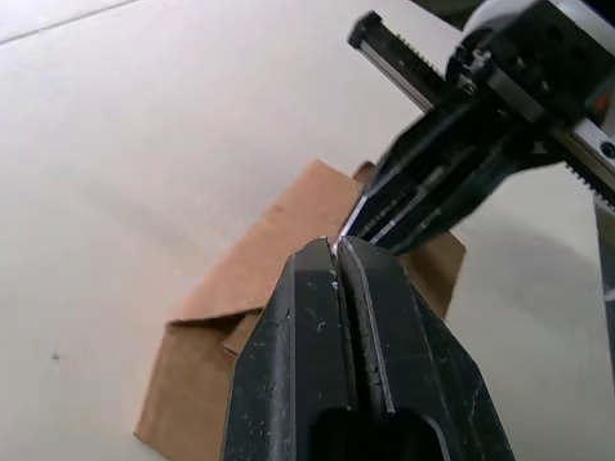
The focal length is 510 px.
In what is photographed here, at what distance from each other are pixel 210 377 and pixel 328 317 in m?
0.089

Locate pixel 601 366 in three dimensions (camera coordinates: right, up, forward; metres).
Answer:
(0.163, -0.075, 0.289)

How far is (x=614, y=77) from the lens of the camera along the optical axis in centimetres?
15.3

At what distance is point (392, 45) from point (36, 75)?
0.184 metres

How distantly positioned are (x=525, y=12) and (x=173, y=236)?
0.160 m

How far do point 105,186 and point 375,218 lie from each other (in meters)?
0.145

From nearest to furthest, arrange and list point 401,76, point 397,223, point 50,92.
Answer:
point 397,223
point 401,76
point 50,92

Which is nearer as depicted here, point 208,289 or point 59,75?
point 208,289

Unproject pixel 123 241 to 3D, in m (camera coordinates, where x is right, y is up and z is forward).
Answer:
(-0.078, -0.005, 0.211)

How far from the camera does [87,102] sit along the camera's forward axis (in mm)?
255

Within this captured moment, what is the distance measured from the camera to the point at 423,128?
0.145 meters

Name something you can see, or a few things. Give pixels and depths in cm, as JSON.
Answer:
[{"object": "box", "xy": [249, 294], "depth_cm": 14.1}]

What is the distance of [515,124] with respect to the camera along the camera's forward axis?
0.151 m

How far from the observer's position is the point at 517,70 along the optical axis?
146 mm

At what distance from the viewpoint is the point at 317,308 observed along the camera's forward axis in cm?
6.8

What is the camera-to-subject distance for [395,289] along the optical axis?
7.4 centimetres

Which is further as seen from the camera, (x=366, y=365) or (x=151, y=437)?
(x=151, y=437)

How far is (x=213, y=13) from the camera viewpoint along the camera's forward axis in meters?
0.370
